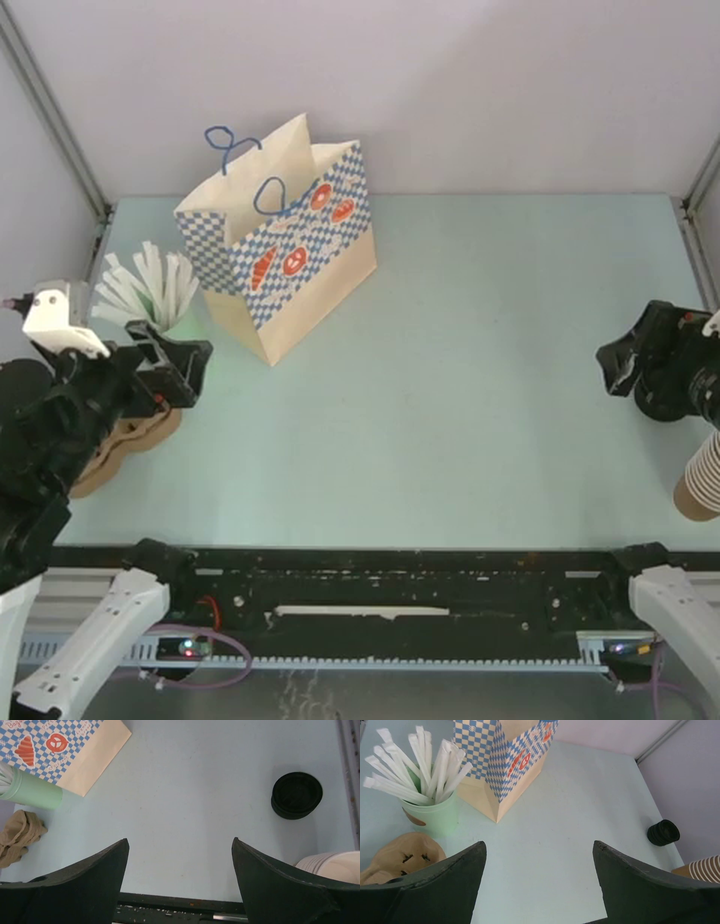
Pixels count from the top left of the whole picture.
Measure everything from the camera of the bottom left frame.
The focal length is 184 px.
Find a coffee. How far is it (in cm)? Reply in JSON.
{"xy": [297, 795], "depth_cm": 37.5}
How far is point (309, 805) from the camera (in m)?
0.36
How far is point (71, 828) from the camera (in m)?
0.63
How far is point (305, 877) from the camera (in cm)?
7.5
